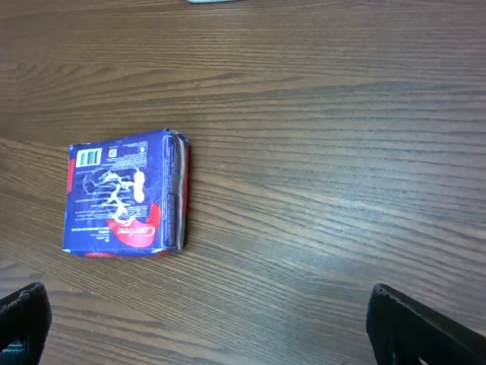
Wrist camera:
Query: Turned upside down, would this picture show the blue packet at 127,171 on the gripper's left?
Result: no
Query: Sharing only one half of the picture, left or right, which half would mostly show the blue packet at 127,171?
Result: left
